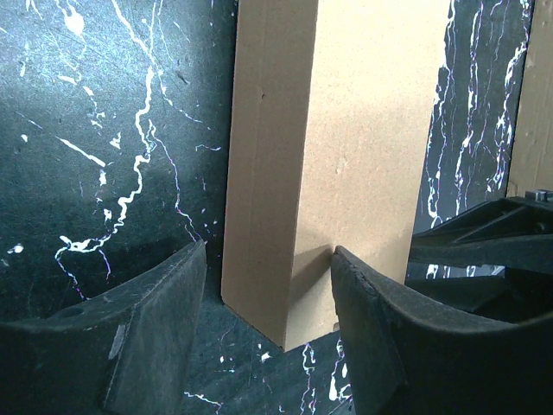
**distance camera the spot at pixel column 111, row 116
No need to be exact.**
13 cm

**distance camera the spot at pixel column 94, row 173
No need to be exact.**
13 cm

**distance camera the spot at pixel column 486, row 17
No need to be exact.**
30 cm

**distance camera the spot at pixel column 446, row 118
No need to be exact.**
29 cm

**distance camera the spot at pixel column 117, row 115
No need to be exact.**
13 cm

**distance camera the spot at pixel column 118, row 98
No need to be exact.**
13 cm

